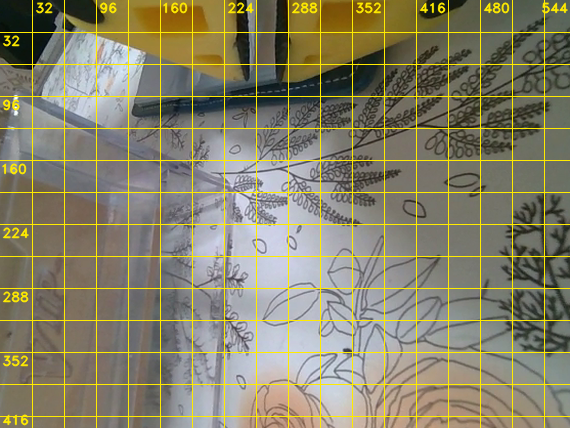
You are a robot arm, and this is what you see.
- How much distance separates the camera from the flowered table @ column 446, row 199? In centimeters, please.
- around 7.4 cm
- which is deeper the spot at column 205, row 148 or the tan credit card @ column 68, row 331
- the spot at column 205, row 148
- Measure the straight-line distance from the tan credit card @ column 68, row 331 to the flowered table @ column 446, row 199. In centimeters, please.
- around 10.3 cm
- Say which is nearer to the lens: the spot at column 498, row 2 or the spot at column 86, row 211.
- the spot at column 498, row 2
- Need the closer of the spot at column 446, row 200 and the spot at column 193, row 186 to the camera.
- the spot at column 446, row 200
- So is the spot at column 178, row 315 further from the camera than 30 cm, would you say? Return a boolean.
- false
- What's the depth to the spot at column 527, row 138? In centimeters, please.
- around 6.5 cm
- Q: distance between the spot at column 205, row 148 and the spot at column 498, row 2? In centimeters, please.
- around 10.3 cm
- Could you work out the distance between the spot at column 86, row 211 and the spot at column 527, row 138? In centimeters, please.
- around 11.1 cm
